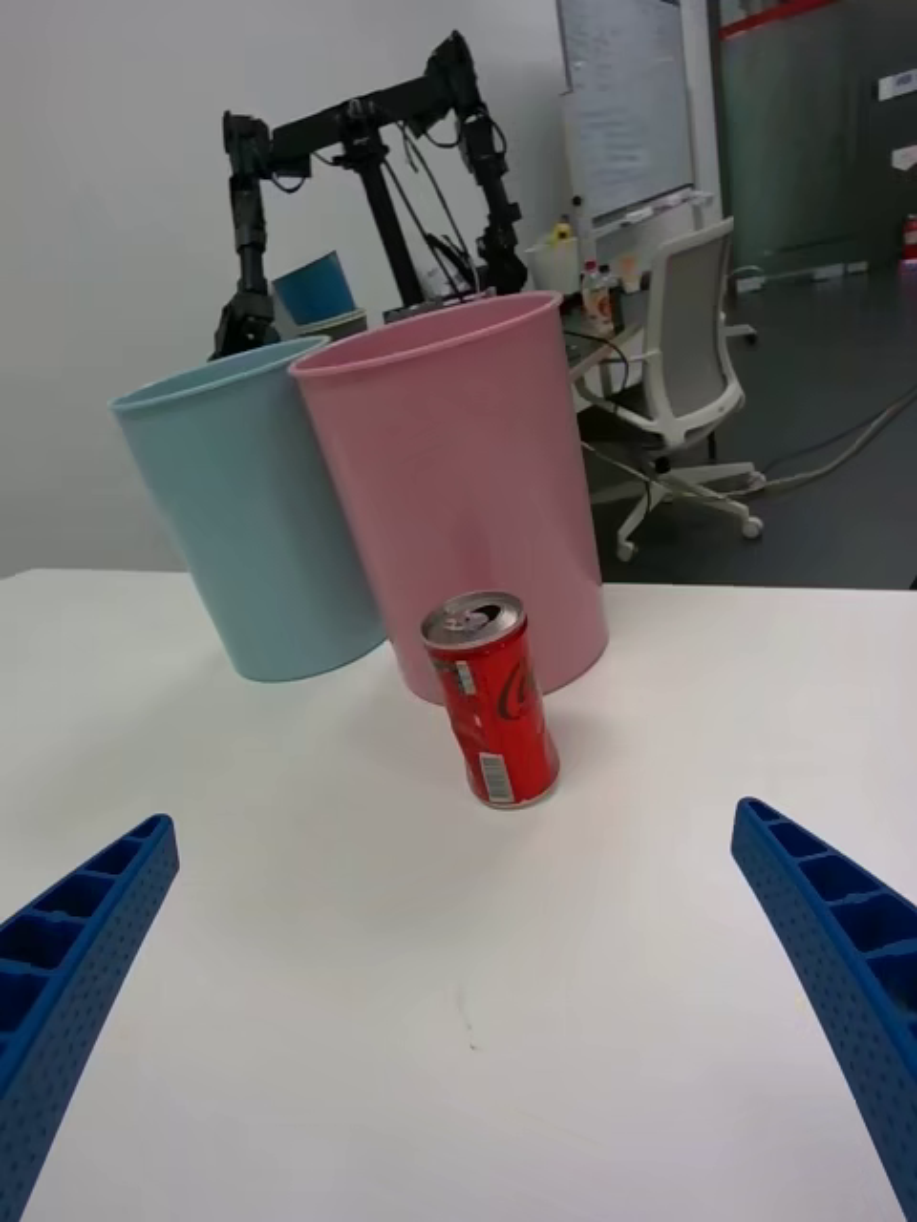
**Question:** How much is the width of the can at (x=493, y=699)? I need it in cm. Leave out the unit.
**Answer:** 4.6

**Question:** The length of the can at (x=493, y=699) is what? I need it in cm. Leave out the unit.
**Answer:** 11.3

**Question:** How much distance separates the camera from the can at (x=493, y=699)? I need it in cm. Leave out the unit.
**Answer:** 35.6

